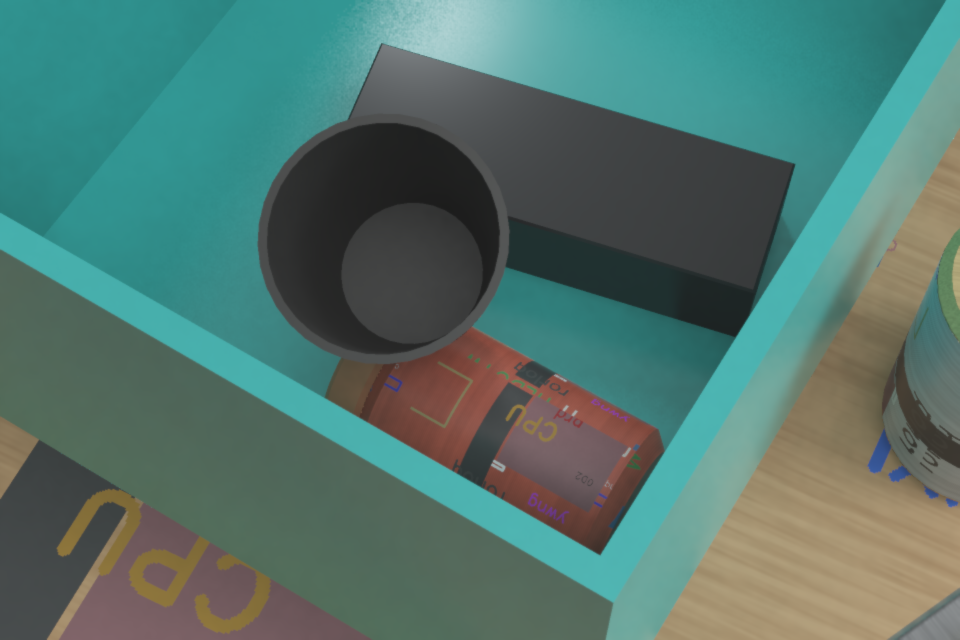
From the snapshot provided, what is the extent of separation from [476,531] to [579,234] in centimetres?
21.1

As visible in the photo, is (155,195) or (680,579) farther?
(155,195)

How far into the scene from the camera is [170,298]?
2.650 ft

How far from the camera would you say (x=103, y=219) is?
0.824 m

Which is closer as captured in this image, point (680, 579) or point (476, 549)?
point (476, 549)

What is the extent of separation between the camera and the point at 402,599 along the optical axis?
68.7cm

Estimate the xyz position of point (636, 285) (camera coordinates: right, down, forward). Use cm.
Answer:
(6.1, -1.3, 79.3)

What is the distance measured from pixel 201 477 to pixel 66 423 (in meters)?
0.069

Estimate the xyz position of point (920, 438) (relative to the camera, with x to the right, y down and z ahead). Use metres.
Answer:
(0.162, 0.043, 0.752)

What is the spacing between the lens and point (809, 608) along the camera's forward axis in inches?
29.74

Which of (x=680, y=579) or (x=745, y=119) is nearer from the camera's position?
(x=680, y=579)

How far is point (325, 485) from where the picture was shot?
0.635 m

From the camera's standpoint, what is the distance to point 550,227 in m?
0.779

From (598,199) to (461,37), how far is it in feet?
0.401

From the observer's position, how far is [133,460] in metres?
0.733

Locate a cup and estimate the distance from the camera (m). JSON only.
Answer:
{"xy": [383, 238], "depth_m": 0.731}

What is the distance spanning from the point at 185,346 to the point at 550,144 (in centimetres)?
23.0

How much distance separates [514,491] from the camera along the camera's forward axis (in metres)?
0.716
